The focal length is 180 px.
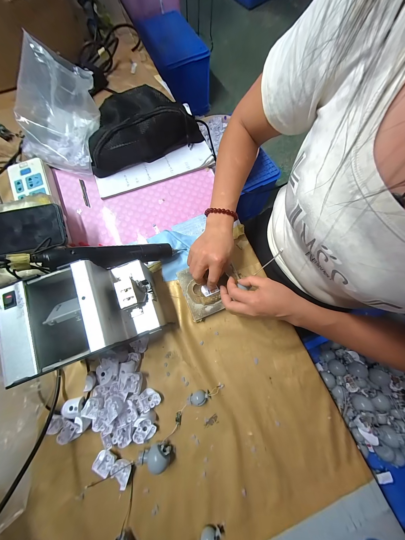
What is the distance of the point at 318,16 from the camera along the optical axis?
0.172 m

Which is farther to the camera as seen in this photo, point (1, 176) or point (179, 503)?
point (1, 176)

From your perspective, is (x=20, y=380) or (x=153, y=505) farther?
(x=153, y=505)

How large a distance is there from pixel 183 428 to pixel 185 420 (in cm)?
1.5

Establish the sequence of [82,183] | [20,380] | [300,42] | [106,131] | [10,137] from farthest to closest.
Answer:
[10,137] > [82,183] > [106,131] > [20,380] > [300,42]

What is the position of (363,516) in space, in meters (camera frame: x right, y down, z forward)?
(0.276, 0.422, 0.316)

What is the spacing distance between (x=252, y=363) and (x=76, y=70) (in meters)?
0.820

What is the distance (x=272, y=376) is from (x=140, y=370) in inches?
10.17

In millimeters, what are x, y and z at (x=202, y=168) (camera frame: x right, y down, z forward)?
(0, -258, 471)

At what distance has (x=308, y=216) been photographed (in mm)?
214

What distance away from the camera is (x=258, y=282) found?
30.7 centimetres

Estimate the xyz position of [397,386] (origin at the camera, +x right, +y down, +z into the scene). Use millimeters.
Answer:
(435, 261, 412)

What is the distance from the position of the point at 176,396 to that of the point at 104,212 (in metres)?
0.431

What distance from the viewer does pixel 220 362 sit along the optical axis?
0.360 m

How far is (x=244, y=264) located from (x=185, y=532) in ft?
1.551

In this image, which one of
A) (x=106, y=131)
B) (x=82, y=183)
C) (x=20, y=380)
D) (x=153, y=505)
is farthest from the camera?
(x=82, y=183)

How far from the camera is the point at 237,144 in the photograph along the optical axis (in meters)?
0.322

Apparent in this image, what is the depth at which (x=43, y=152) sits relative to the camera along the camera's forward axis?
0.472 metres

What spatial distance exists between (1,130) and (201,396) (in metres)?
0.855

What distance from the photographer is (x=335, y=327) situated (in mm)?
277

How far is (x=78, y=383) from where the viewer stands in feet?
1.200

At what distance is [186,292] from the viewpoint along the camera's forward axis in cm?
37.0

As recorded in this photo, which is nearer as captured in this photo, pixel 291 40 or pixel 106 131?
pixel 291 40
